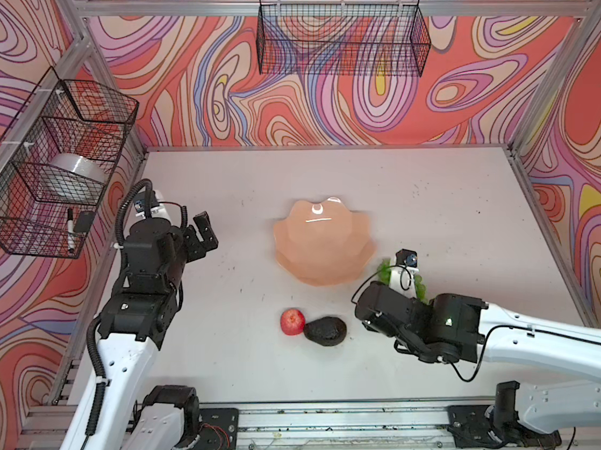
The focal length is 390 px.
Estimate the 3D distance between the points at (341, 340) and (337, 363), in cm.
5.4
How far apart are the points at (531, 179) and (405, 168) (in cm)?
40.2
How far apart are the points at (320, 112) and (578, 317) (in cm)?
83.8
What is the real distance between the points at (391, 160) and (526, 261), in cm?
46.4
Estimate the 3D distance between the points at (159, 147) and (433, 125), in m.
0.874
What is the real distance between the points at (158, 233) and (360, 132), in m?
0.826
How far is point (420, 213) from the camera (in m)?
1.103
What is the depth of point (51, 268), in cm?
85.2
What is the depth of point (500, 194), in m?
1.131
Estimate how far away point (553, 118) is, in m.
1.105
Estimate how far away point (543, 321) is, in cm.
48.9
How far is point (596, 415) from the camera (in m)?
0.523
